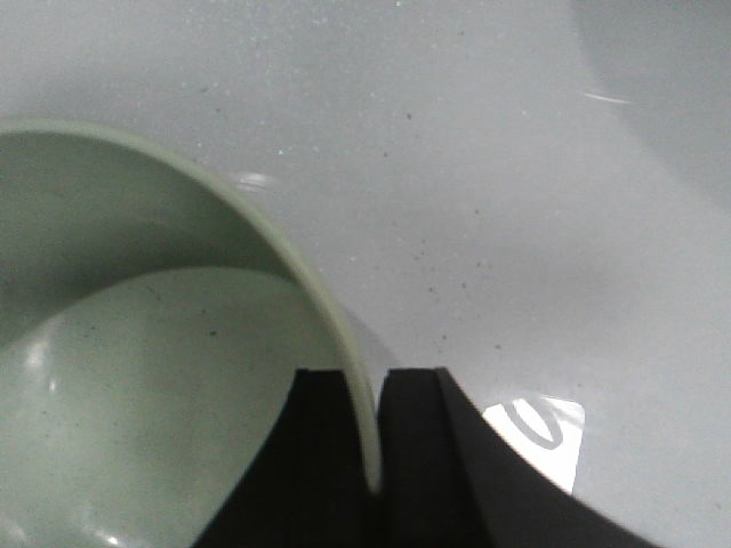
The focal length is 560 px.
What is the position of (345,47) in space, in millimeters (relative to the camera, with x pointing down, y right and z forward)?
(-61, -5, 161)

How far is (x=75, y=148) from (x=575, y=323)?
0.137 meters

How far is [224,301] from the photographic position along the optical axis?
16.0cm

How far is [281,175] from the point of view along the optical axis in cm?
16.4

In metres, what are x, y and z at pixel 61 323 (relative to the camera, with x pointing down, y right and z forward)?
(0.018, -0.086, 0.161)

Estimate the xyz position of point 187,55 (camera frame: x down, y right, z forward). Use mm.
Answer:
(-60, -51, 165)

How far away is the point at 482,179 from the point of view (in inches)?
6.29

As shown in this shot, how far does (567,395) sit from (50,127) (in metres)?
0.168

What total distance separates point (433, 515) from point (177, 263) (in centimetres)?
10.9

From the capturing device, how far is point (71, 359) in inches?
6.33

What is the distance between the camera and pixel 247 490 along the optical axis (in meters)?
0.078

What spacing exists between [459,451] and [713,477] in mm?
117

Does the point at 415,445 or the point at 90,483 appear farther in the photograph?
the point at 90,483

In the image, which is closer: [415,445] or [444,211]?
[415,445]

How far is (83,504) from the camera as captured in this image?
15.6 cm

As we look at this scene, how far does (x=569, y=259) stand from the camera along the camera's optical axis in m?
0.159

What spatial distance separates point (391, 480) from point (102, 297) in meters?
0.113

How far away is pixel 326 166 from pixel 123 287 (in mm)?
67

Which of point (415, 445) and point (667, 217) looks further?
point (667, 217)

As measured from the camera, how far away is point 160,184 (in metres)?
0.145

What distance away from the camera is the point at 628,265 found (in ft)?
0.517
